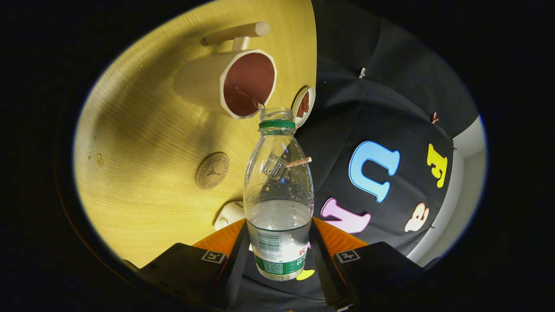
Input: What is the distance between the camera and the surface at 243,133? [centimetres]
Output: 30.0cm
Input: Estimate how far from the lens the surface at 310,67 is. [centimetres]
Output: 49.4cm
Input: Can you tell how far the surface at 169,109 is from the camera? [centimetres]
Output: 12.3cm
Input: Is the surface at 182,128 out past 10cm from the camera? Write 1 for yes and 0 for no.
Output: 1
